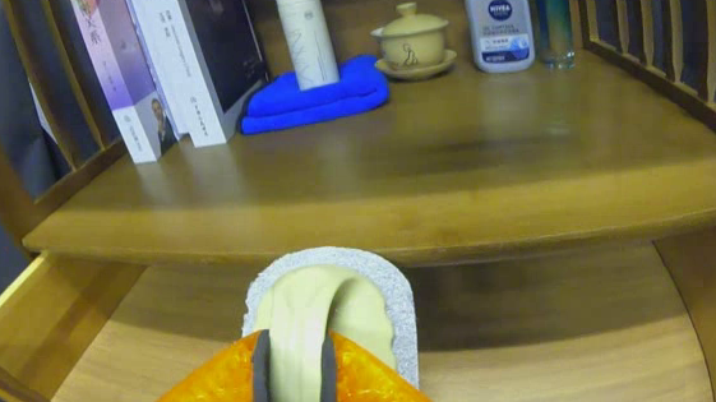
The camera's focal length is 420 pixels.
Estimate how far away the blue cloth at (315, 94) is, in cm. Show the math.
Physical size ≈ 12.8 cm
Edges: (245, 111), (384, 78)
Size in the image = sqrt((384 - 245)^2 + (111 - 78)^2) = 143 px
Depth = focal length * physical size / size in the image = 420 * 12.8 / 143 = 37.6 cm
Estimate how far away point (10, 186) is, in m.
0.283
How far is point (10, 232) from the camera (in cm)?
27.9
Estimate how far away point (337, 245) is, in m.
0.202
